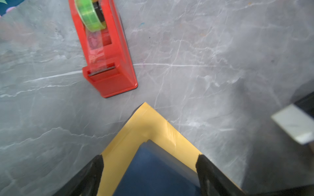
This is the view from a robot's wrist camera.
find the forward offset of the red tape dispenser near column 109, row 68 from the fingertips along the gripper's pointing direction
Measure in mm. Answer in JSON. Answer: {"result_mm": 63}
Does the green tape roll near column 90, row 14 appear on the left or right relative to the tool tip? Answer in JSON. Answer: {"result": "left"}
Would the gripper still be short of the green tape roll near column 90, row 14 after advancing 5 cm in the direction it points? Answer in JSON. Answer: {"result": true}
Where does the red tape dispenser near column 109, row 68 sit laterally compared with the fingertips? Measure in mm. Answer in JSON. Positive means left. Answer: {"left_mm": 45}
